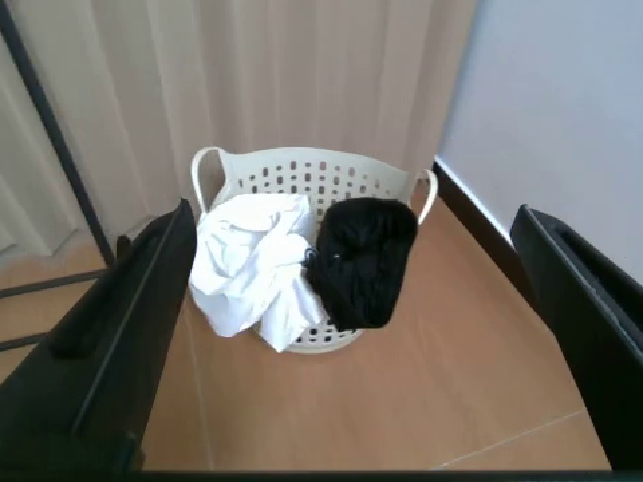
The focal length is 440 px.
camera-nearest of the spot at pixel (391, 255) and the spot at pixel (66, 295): spot at pixel (391, 255)
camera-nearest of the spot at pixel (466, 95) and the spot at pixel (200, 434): spot at pixel (200, 434)
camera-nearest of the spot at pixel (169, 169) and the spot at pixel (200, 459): spot at pixel (200, 459)
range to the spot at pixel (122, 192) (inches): 45
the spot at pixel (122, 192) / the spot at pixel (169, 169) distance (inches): 6
